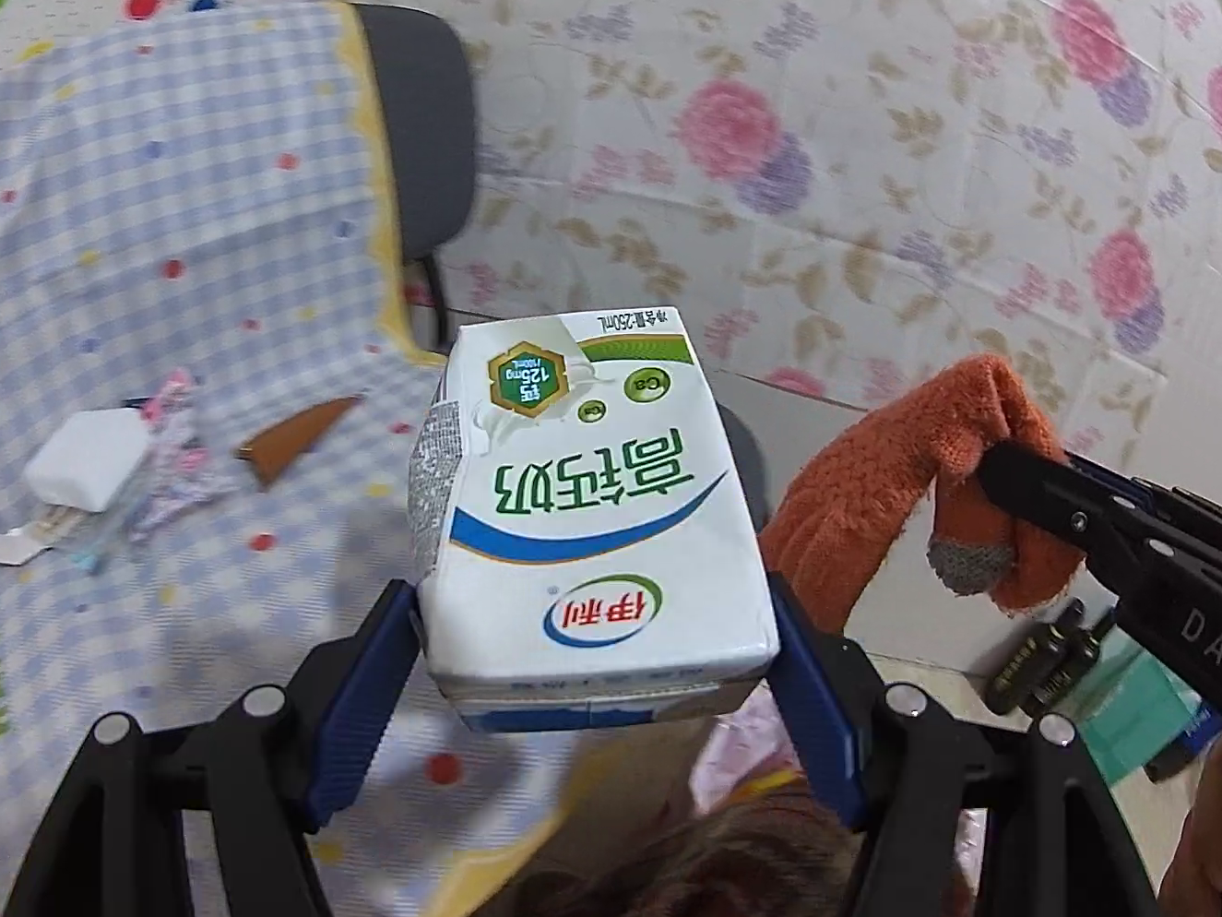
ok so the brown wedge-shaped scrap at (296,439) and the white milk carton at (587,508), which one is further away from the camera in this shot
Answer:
the brown wedge-shaped scrap
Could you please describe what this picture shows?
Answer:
A gripper with dark jaws holds a white carton with Chinese writing on it, with a checked cloth, a floral covering and an orange glove in view around it.
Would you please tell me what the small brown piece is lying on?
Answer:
It is lying on a blue and white checked cloth with coloured dots.
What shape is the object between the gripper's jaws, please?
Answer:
Box-shaped, with flat sides
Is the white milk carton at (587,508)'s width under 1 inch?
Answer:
no
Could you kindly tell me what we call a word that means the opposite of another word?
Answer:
An antonym
